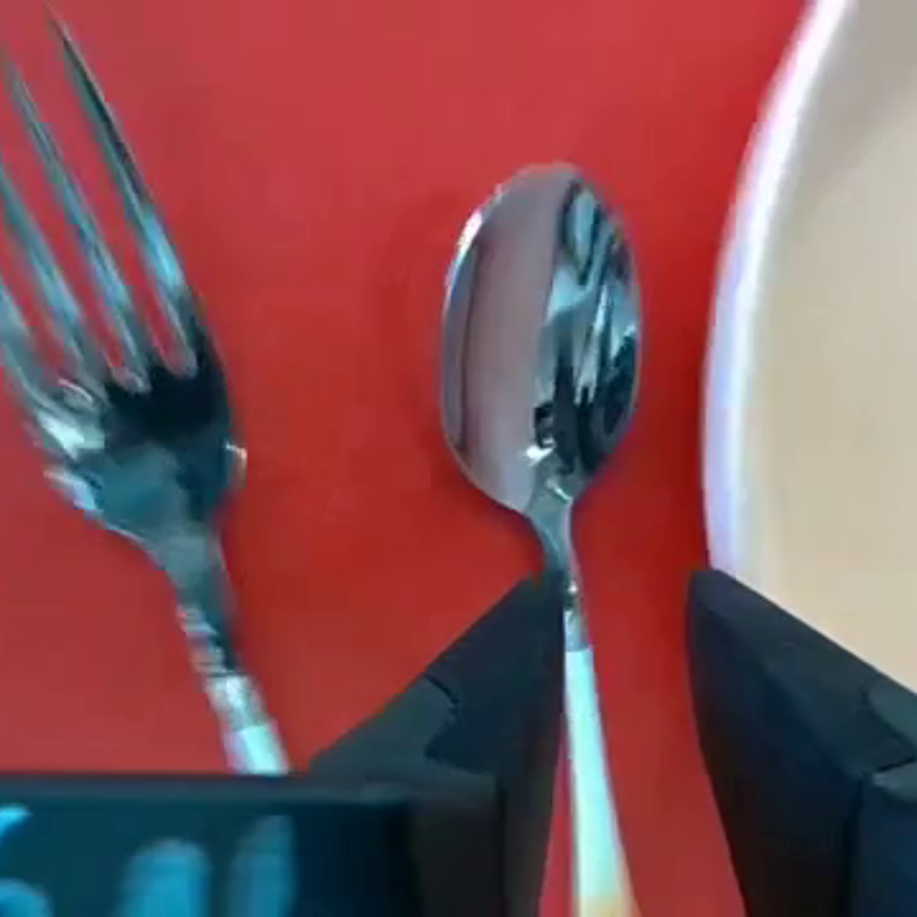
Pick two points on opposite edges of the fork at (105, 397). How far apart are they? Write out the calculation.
True span ≈ 2.6 cm
Opposite edges: (32, 434), (213, 345)
Span in pixels = √((213 - 32)² + (434 - 345)²) = 202 px
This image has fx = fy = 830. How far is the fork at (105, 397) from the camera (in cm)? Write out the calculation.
Depth = focal length · true span / span in pixels = 830 · 2.6 / 202 = 10.7 cm
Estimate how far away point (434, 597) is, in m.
0.14
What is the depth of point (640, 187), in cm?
14.1
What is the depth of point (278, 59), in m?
0.12
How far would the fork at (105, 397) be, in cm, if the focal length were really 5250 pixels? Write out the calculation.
Depth = focal length · true span / span in pixels = 5250 · 2.6 / 202 = 67.6 cm
